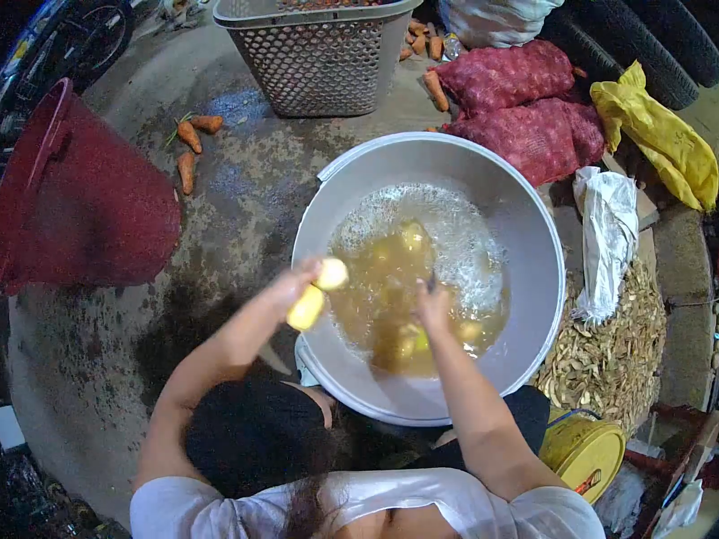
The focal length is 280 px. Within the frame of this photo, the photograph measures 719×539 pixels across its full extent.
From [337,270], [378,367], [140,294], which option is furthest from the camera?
[140,294]

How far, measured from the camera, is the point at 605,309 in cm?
53.6

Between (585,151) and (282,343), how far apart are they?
1.050m

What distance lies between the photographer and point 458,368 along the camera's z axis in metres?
0.383

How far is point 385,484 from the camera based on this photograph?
197 millimetres

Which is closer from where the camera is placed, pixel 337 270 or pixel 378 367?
pixel 337 270

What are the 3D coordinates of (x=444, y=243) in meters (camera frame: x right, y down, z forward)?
(0.201, -0.062, 0.628)

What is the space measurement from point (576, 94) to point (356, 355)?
1152mm

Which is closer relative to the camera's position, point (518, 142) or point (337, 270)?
point (337, 270)

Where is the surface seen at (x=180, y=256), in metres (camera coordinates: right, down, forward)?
(-0.523, -0.041, 0.682)

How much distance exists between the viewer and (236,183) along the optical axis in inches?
27.60

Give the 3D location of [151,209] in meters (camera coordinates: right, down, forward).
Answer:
(-0.684, -0.200, 0.700)

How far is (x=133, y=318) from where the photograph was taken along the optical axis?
65.3 centimetres

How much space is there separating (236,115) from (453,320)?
2.902ft

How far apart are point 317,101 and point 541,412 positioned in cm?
91.8

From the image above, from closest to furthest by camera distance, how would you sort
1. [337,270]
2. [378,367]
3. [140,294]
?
1. [337,270]
2. [378,367]
3. [140,294]

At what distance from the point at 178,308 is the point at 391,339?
0.589 m

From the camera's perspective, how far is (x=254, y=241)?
682 millimetres

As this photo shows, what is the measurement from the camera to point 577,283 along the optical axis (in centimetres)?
65.5

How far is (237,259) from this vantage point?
0.681 metres

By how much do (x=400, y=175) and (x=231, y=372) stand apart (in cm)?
58.1

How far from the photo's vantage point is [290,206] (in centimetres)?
69.4

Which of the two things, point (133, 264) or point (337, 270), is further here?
point (133, 264)
